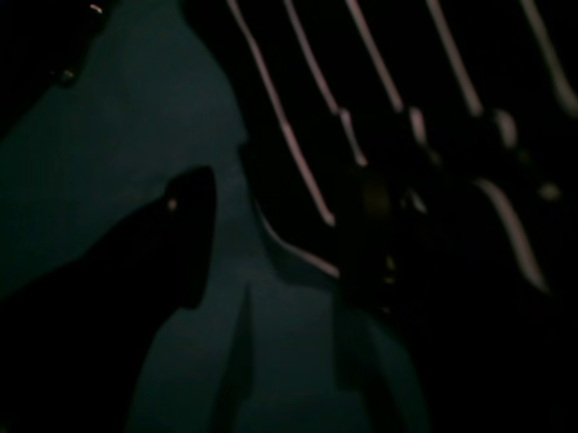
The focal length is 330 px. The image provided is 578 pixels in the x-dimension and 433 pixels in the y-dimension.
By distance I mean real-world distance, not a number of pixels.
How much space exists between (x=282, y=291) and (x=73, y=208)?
124 millimetres

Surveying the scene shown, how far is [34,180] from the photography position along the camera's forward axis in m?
0.18

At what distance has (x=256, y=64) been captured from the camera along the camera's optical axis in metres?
0.16

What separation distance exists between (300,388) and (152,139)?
14.6cm

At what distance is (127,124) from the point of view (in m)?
0.17

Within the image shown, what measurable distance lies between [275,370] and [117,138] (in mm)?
146

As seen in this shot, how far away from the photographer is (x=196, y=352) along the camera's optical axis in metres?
0.16

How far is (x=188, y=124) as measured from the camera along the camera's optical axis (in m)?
0.17

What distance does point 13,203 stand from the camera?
0.18 meters

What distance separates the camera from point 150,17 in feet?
0.58

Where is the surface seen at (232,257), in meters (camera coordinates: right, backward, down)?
(-0.028, -0.161, 0.020)

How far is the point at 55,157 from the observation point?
182 millimetres

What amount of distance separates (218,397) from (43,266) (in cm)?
12.1

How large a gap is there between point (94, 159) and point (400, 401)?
19.6cm

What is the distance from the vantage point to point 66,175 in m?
0.18

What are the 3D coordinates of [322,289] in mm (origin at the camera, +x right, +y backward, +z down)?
(16, -154, 35)

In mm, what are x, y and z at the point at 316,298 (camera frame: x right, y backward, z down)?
(13, -154, 39)

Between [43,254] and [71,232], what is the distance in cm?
2.2
